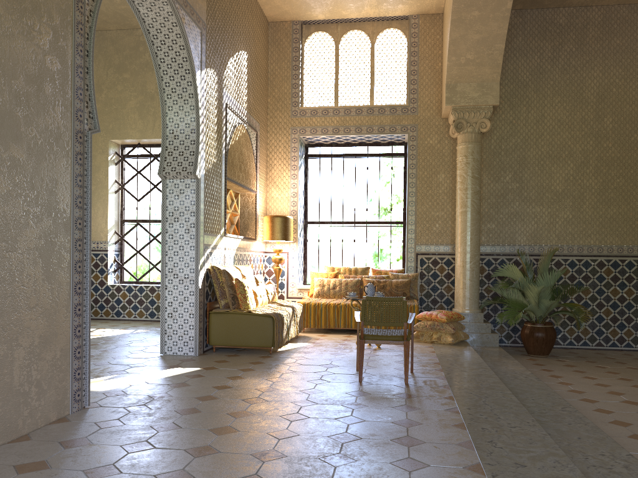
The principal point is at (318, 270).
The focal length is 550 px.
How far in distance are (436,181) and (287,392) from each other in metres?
8.53

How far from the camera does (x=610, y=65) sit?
13.3m

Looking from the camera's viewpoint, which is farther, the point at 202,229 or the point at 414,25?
the point at 414,25

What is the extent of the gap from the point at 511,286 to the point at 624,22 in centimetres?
717

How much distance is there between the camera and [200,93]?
965 cm

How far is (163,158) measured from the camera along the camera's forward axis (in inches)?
378

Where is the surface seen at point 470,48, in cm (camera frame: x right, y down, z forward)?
(335, -488, 1218)

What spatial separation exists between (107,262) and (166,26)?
321 inches

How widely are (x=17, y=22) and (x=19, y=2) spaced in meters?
0.19

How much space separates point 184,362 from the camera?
9062 mm

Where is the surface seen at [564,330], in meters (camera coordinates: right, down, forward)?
(6.03, 1.48, 13.53)

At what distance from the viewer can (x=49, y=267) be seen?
219 inches

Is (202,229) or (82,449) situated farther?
(202,229)

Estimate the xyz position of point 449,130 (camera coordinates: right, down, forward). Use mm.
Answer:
(3282, -3509, 13872)

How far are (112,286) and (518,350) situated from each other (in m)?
10.8

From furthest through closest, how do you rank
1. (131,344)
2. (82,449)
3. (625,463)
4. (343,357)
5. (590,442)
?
(131,344) > (343,357) > (590,442) > (625,463) > (82,449)

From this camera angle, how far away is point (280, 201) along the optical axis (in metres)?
14.5

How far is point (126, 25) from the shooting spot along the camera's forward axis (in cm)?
1485

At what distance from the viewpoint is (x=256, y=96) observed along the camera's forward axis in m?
13.4

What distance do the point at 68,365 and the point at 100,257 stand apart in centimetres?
1002

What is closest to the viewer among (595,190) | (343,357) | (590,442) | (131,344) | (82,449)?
(82,449)

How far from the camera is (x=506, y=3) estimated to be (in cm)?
1130

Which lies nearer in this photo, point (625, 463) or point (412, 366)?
point (625, 463)
